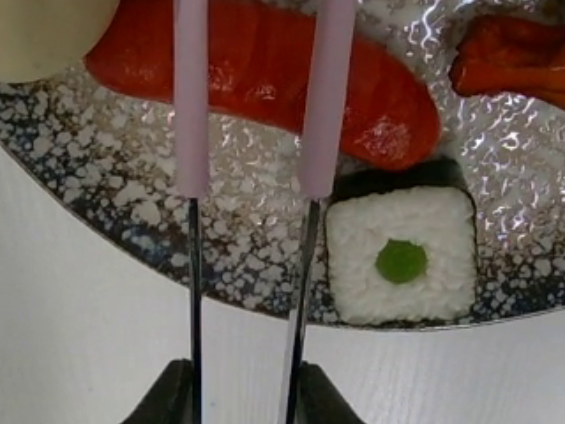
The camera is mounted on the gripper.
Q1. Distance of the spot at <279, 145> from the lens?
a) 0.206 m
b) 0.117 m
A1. a

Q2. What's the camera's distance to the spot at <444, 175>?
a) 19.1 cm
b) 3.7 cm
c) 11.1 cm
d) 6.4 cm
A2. a

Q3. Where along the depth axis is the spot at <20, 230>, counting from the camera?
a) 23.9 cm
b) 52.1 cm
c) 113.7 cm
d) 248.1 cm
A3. a

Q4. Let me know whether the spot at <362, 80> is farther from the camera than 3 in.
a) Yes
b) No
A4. a

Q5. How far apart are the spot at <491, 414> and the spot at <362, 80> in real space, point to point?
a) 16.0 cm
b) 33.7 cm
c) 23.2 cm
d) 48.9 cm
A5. a

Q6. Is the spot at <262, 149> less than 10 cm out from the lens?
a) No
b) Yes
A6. a

